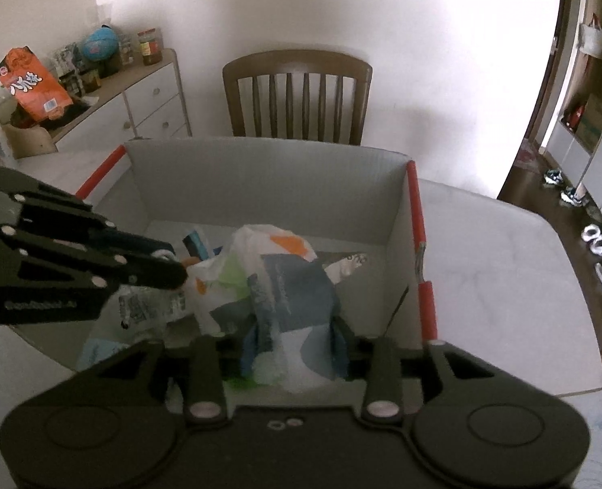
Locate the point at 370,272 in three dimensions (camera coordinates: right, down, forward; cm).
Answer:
(6.7, 2.7, 28.4)

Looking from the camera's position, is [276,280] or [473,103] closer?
[276,280]

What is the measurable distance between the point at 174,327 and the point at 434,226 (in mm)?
293

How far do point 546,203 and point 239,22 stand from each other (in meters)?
2.104

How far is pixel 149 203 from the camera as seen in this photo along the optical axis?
0.310 metres

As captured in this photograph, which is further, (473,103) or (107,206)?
(473,103)

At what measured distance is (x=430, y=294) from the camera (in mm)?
149

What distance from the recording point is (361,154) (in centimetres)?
23.1

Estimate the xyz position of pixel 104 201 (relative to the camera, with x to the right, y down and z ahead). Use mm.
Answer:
(-184, -41, 238)

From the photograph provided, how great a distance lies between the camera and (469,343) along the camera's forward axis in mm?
231

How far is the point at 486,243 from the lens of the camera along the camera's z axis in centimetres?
31.1

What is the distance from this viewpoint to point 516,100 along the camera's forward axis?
2.443 ft

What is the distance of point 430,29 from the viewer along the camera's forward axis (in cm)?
67.4

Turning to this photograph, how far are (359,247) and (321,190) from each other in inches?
3.01

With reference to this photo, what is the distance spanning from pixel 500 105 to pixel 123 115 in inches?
47.06

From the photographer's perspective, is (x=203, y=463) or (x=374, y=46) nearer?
(x=203, y=463)

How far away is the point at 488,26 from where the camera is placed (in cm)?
59.7

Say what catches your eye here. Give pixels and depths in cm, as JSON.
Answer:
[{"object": "box", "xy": [262, 178], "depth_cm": 26.8}, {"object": "plastic bag", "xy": [278, 283], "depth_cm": 14.5}]
